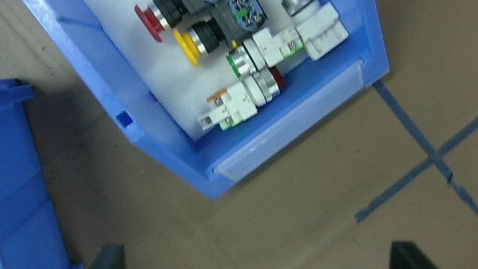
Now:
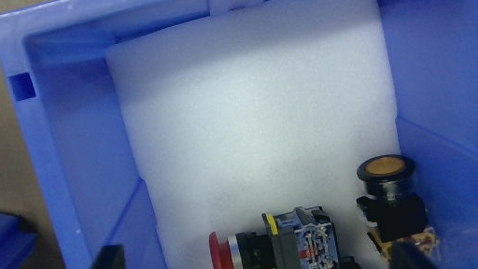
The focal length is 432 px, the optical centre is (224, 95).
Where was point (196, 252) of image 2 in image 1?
[138, 35]
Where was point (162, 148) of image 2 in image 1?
out of view
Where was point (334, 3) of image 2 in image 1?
out of view
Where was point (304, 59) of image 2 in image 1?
out of view
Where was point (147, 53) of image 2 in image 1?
out of view
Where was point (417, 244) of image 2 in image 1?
out of view
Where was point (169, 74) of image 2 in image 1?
out of view
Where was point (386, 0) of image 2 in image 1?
out of view
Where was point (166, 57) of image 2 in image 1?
out of view
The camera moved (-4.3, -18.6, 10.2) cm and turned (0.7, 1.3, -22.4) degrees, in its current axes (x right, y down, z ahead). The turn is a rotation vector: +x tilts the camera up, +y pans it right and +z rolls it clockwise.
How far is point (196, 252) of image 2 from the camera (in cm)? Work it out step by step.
Same point in image 1: (138, 35)
Lens distortion: small
With the camera's turn undone = (138, 35) rotated by (-0.7, -1.3, 22.4) degrees = (157, 10)
Shift in y = 10 - 252 = -242 px
Pixels from centre = 10 - 95 = -85 px
Depth = (focal length * move down - pixels from centre * move ahead) / shift = (432 * (-18.6) - (-85) * 10.2) / (-242) = (-8035.2 - (-867)) / (-242) = -7168.2 / (-242) = 29.6 cm
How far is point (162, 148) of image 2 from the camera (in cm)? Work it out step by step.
Same point in image 1: out of view, so can't triangulate
Depth by eye ~ 28.7 cm
